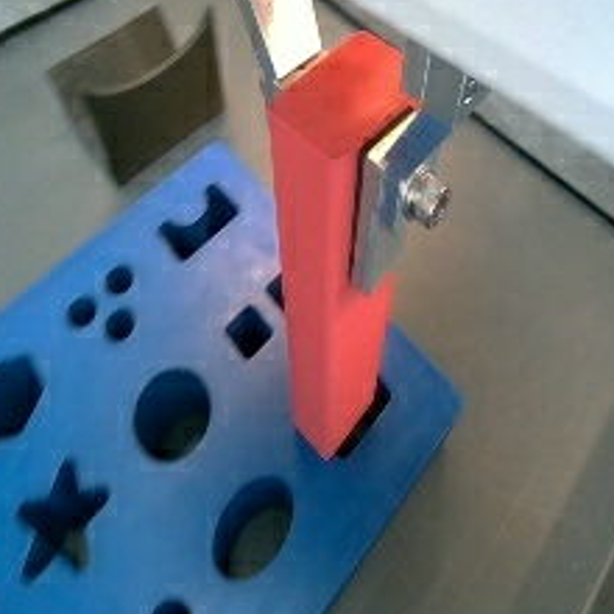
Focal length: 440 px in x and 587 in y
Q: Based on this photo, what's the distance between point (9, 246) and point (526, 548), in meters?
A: Around 0.412 m.
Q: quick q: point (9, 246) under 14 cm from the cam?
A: No.
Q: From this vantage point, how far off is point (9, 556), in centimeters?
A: Around 20.9 cm.
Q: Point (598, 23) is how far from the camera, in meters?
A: Around 0.062 m.
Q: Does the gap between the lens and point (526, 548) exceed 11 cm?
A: Yes.
